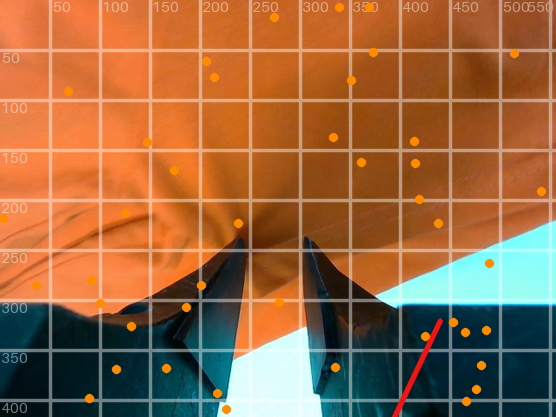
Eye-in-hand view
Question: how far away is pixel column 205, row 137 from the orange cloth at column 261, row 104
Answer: 2.5 cm

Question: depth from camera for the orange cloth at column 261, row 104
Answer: 12.6 cm

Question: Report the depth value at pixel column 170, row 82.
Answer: 12.0 cm

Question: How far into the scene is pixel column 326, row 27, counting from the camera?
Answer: 11.3 cm

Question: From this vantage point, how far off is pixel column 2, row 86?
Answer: 11.8 cm

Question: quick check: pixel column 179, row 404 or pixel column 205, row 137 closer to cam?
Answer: pixel column 179, row 404

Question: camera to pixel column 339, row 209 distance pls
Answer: 14.8 cm

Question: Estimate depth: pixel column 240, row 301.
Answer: 14.5 cm

